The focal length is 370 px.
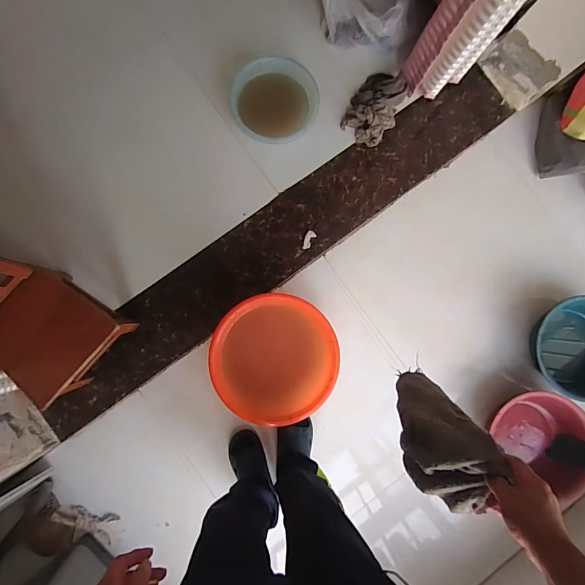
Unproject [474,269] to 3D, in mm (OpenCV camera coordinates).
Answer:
(703, -90, 1475)

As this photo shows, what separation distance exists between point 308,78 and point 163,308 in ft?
3.11

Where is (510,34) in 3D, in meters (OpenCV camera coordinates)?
(0.751, -0.891, 1.300)

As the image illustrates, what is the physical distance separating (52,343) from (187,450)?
2.016ft

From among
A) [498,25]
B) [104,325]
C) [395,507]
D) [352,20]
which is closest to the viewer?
[104,325]

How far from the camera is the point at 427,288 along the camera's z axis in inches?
58.27

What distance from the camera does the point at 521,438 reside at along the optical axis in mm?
1499

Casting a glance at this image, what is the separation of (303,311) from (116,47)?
5.508 ft

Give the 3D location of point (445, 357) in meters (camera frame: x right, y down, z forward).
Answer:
(0.596, 0.254, 1.489)

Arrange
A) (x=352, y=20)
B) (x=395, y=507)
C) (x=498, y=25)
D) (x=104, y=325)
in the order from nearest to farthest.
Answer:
(x=104, y=325), (x=498, y=25), (x=352, y=20), (x=395, y=507)

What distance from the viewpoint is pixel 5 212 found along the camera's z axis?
1333mm

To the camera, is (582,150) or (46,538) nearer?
(46,538)

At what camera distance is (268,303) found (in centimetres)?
121.9

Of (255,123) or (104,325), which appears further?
(255,123)

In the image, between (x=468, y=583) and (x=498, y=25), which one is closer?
(x=498, y=25)

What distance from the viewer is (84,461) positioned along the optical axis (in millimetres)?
1237

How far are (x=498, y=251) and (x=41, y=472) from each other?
1775mm

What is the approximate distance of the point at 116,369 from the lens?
1.26m

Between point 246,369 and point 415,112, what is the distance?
1.14 m

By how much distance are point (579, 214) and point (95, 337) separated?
1.75 m

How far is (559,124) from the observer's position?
1.38 meters

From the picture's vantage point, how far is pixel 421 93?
4.581 feet

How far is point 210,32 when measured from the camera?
1.70 meters
